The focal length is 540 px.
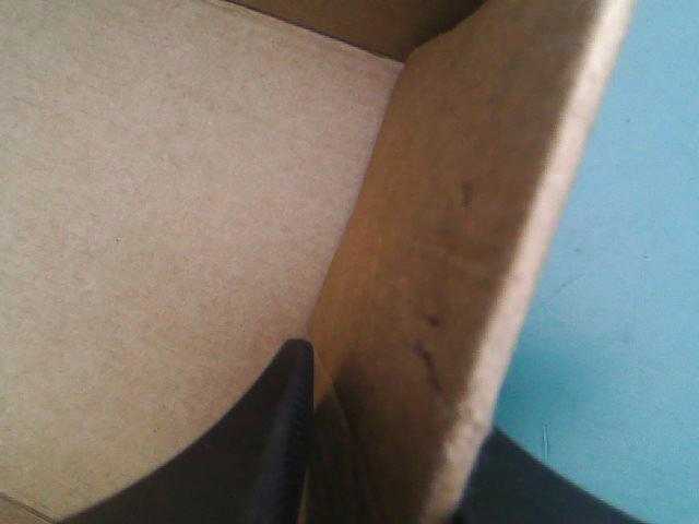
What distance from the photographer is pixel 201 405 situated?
16.1cm

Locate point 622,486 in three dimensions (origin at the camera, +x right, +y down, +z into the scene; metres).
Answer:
(0.075, 0.069, 0.150)

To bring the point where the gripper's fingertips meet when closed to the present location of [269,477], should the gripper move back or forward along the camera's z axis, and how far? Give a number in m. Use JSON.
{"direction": "back", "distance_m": 0.053}

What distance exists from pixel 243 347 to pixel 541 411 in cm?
8.7

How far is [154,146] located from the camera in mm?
163

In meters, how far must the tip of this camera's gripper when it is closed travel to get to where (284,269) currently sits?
0.047

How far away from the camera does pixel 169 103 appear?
0.162 metres

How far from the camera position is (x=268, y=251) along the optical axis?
0.520 feet

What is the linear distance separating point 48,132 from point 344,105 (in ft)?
0.302

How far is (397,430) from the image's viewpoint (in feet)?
0.260

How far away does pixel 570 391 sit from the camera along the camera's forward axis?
0.152m

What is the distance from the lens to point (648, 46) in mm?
150

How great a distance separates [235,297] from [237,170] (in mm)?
38

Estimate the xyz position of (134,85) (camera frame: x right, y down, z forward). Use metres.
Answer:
(-0.064, -0.046, 0.164)

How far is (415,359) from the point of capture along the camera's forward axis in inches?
3.18

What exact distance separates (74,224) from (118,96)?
4.1cm

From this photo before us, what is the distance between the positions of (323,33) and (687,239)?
116 mm

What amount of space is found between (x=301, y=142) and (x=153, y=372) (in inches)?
3.22

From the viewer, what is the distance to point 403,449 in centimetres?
7.6

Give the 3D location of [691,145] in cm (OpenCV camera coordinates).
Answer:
(9.4, -2.5, 14.8)

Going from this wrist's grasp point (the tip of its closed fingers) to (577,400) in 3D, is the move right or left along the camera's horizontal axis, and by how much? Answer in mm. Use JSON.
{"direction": "right", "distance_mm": 62}

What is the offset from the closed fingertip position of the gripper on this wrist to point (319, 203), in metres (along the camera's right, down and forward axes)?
(-0.010, -0.042, 0.034)
